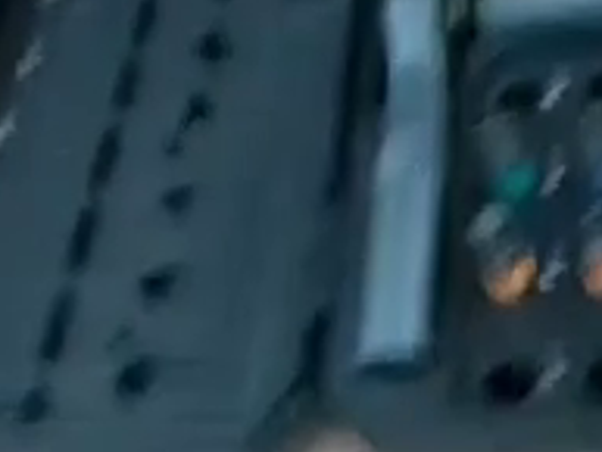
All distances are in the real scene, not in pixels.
<question>I'm wondering how far the point at [107, 247] is from the point at [173, 76]. Roughly is fine.</question>
<answer>4 centimetres</answer>
<question>Give me the range from the camera to the point at [438, 347]. Roughly is fine.</question>
<answer>16 centimetres</answer>
<question>Please report the distance between the lens and the point at [17, 91]. Roughly is fine.</question>
<answer>23 centimetres</answer>
<question>Compute the norm of the vector from the point at [223, 63] to the point at [438, 347]. Roughly is fine.</question>
<answer>8 centimetres</answer>
<question>How far back from the lens is the point at [107, 247]? Roughly is fine.</question>
<answer>20 centimetres</answer>
<question>From where the camera sits, does the point at [444, 51] lie nearer than the point at [223, 63]?</question>
<answer>yes</answer>
<question>What's the range from the camera to the point at [173, 76]? Roughly is fine.</question>
<answer>22 centimetres</answer>
<question>what's the real distance the point at [522, 54] to the point at [17, 91]
Roughly is fine.</question>
<answer>11 centimetres</answer>
